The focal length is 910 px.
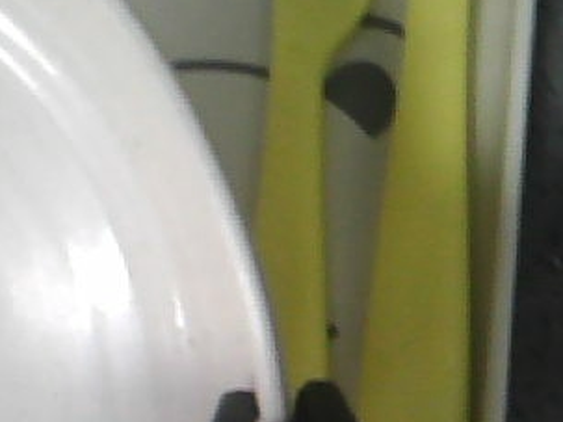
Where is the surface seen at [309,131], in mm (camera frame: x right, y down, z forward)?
(6, -17, 200)

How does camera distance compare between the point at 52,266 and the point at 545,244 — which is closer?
the point at 52,266

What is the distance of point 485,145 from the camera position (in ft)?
0.605

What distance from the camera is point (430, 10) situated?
19.0 centimetres

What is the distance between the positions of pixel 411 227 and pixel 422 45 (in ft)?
0.125

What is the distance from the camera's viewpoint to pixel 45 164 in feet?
0.453

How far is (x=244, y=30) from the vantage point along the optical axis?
21.1 cm

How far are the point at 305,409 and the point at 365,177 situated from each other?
0.319ft

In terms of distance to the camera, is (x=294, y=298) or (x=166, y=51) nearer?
(x=294, y=298)

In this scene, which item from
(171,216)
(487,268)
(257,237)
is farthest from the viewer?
(257,237)

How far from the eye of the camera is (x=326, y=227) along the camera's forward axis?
0.198 metres

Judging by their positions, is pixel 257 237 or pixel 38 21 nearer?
pixel 38 21

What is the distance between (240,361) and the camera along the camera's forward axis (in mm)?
119

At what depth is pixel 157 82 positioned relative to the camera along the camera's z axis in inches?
4.71

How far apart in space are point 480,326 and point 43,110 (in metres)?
0.095

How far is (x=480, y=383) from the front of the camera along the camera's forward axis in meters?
0.180

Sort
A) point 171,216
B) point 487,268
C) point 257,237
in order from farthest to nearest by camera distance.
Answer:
point 257,237
point 487,268
point 171,216

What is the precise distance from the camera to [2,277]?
0.141 meters

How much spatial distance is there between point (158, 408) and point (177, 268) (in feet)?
0.073

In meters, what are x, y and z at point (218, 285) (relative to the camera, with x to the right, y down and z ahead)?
(-0.008, 0.010, 0.121)

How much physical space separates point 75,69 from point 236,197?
8.0 centimetres

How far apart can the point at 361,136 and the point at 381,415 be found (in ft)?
0.193

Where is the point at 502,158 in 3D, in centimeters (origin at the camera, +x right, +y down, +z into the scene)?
(4.4, -1.0, 18.3)
